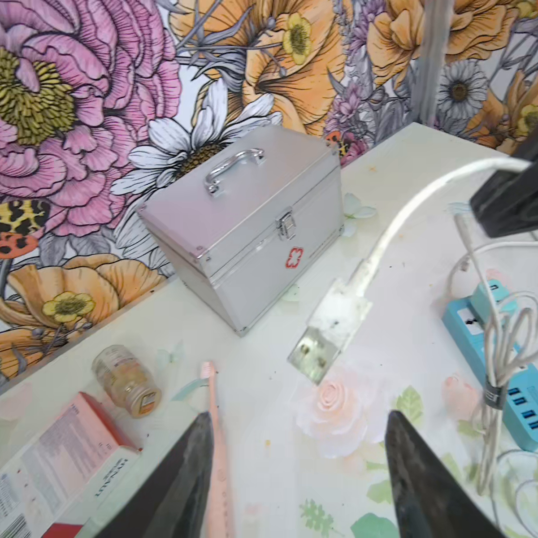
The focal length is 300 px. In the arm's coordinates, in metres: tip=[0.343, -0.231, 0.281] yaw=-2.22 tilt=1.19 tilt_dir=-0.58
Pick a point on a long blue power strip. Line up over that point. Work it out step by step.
Long blue power strip: at (537, 419)
Going straight down, the gripper lands at: (346, 506)
Gap right in the image ≈ 0.197 m
Gap up in the image ≈ 0.061 m
Image right, in the arm's axes = (cos(yaw), sin(yaw)) = (cos(-2.22), sin(-2.22)) = (-0.605, -0.797)
Image up, in the arm's axes = (-sin(yaw), cos(yaw)) = (0.797, -0.605)
Move = gap right × image right + gap up × image up = 0.197 × (-0.605, -0.797) + 0.061 × (0.797, -0.605) = (-0.071, -0.194) m
Target = tip + move = (0.343, -0.231) + (-0.071, -0.194) = (0.272, -0.425) m
Length of the move = √((-0.071)² + (-0.194)²) = 0.207 m
Lined up before the move (within 0.02 m)? 0.207 ≥ 0.02, so no
